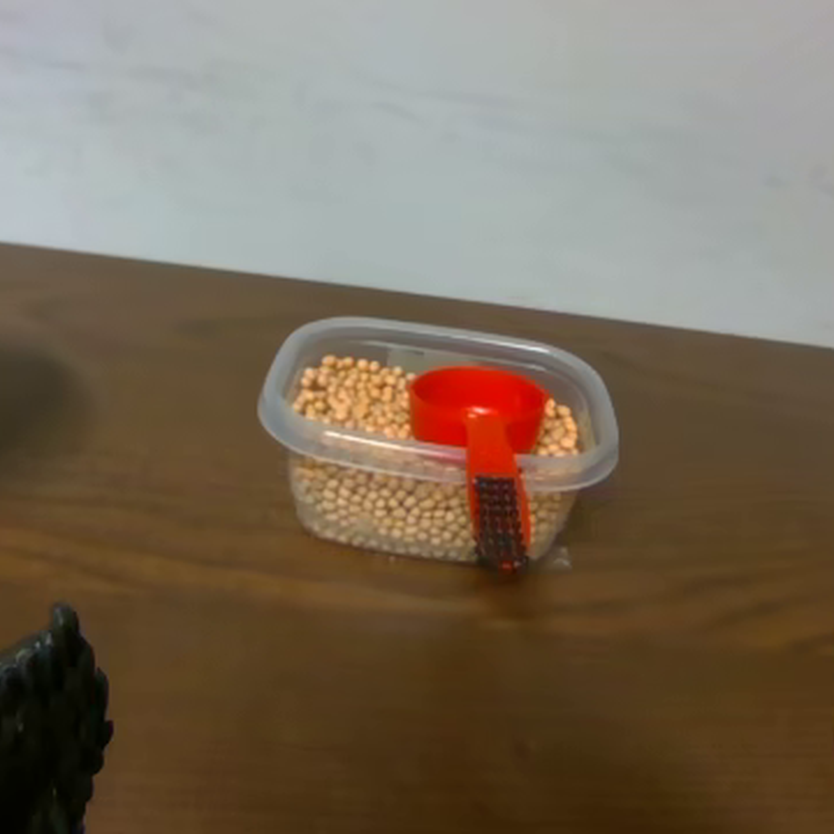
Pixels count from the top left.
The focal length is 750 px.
Tell me how far into the scene the scoop at (480, 436) sits, measured from the camera. (in meters)

From where the picture was taken, the scoop at (480, 436) is about 0.312 m away.

